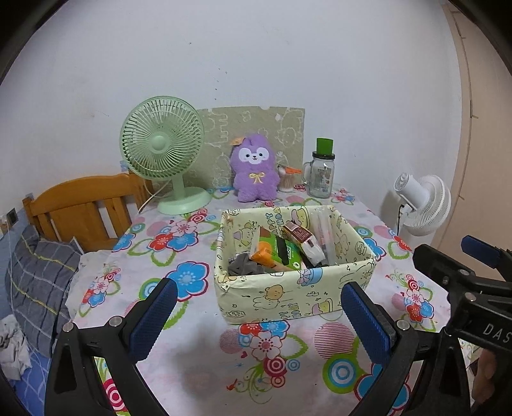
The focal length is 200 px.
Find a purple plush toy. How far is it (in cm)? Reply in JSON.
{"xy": [253, 159], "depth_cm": 55.9}
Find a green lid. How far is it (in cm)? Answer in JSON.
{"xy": [324, 145], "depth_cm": 52.5}
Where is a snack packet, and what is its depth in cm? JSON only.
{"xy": [272, 252], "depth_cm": 25.5}
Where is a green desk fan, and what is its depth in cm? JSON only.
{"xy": [162, 133], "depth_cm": 37.0}
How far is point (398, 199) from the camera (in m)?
0.81
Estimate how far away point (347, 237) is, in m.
0.28
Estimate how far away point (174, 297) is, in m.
0.10
